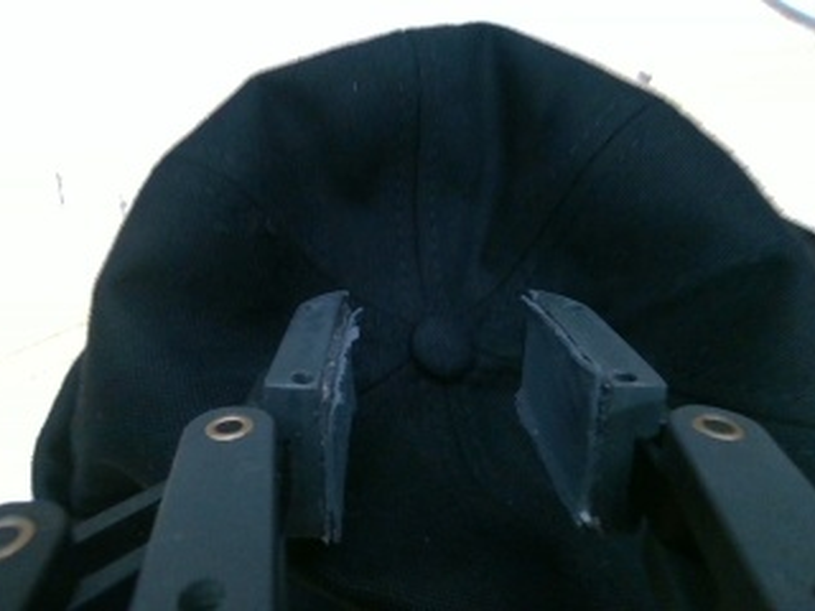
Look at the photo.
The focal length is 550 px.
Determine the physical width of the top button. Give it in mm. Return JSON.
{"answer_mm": 15}
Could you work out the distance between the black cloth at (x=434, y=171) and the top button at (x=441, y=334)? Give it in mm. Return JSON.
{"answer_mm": 41}
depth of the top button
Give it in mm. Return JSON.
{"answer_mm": 141}
